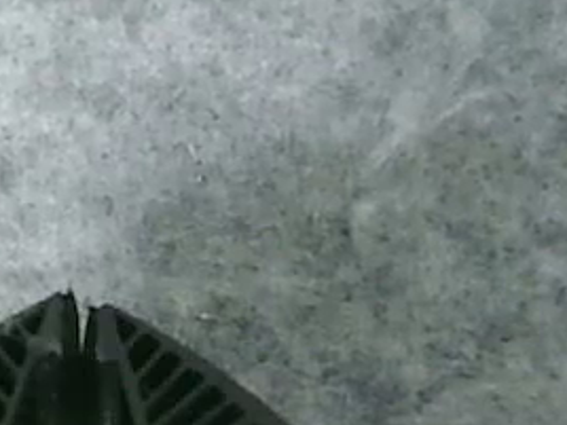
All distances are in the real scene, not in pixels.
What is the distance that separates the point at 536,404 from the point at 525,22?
0.183 ft

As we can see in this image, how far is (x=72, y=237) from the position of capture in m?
0.145

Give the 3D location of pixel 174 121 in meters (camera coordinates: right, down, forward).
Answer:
(-0.017, -0.014, 0.146)

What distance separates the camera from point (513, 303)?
0.473 ft

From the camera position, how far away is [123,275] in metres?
0.144

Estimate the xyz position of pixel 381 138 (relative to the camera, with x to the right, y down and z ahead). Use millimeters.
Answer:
(15, -11, 146)

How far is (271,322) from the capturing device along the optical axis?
0.144 metres

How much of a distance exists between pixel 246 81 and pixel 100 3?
0.087ft

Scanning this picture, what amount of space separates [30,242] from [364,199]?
5.1 cm

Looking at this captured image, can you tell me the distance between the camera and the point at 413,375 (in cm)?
14.3

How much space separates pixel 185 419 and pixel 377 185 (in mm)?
55

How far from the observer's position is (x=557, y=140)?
0.479 feet

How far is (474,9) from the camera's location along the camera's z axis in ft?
0.483

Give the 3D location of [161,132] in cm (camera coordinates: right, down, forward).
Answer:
(-1.9, -1.2, 14.6)

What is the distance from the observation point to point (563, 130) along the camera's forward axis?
14.6cm

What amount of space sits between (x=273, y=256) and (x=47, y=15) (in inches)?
2.05

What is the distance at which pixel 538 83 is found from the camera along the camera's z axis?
0.147 meters

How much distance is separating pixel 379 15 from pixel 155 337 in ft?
0.205
